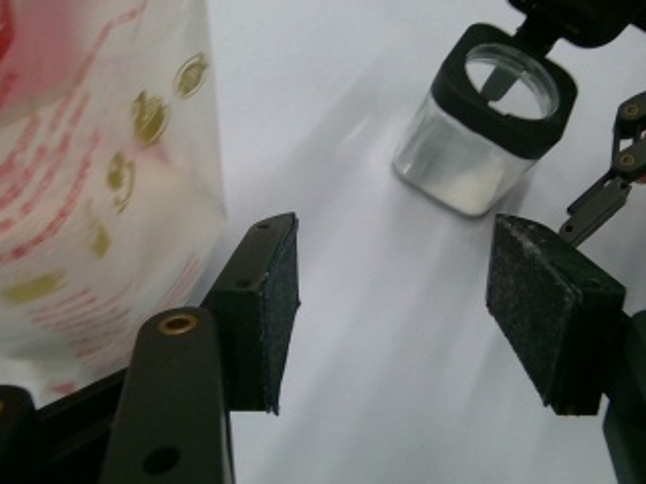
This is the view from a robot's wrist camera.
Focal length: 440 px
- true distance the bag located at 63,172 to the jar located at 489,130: 8 inches
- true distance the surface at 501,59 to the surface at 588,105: 7 inches
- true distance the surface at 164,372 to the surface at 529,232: 3 inches
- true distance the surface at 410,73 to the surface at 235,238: 8 inches
